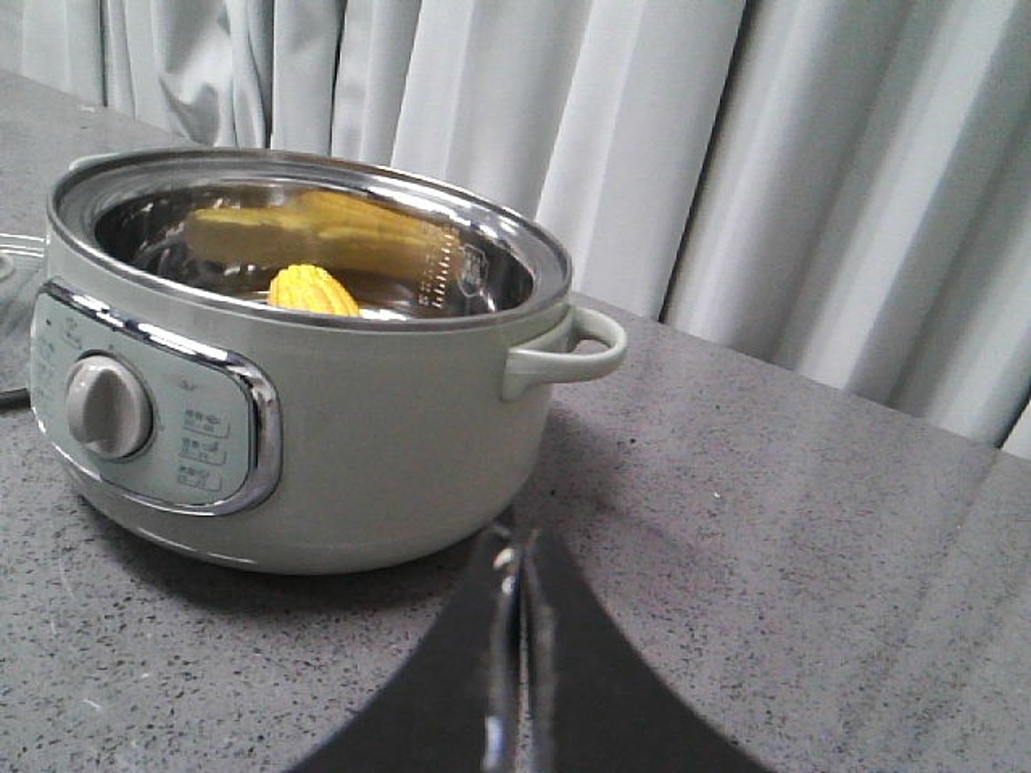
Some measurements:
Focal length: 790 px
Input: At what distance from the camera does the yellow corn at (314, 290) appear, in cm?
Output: 41.0 cm
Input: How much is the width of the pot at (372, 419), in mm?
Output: 216 mm
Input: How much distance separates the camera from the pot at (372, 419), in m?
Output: 0.305 m
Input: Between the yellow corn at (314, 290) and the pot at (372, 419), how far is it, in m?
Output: 0.132 m
